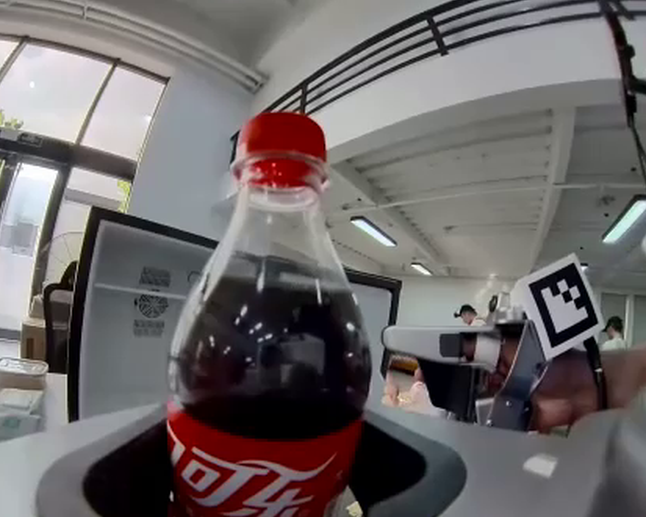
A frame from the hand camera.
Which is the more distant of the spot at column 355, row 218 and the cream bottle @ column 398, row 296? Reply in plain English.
I can't see the cream bottle here.
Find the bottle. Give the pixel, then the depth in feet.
column 266, row 356, 0.2ft
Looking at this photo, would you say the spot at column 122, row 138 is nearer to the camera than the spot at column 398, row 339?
no
